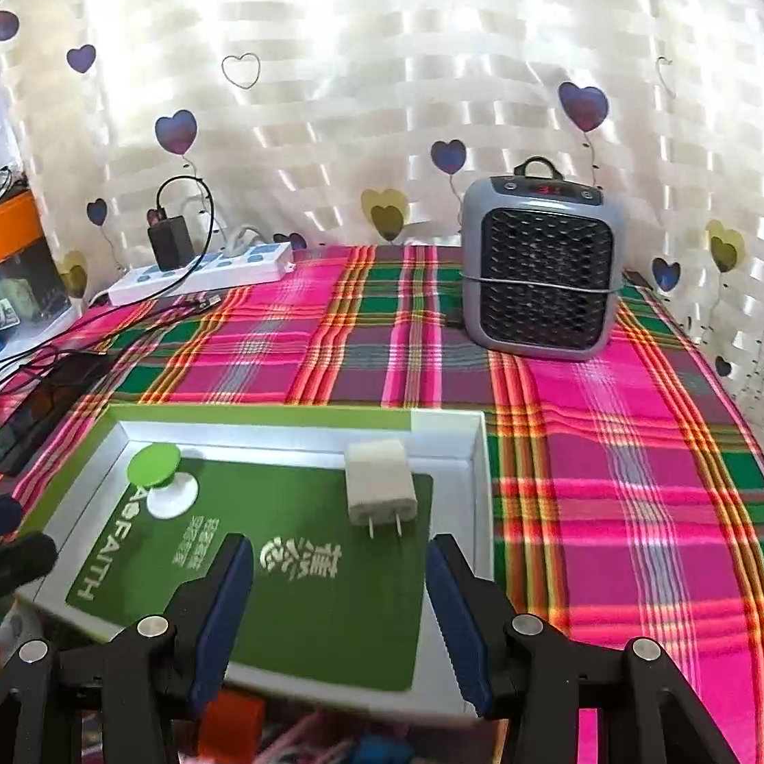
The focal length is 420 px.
Claim one says the white charger is the smaller object; claim two says the grey heater is the smaller object. Which is right, claim two or claim one?
Answer: claim one
When carrying the white charger past obstacles, does the arm need more clearance than with the grey heater?
Answer: no
From the camera's view, the space between the white charger and the grey heater lies on which side of the white charger, left or right?
Answer: right
Which direction, as seen by the camera, would carry the white charger away from the grey heater rather than toward it: right or left?
Answer: left
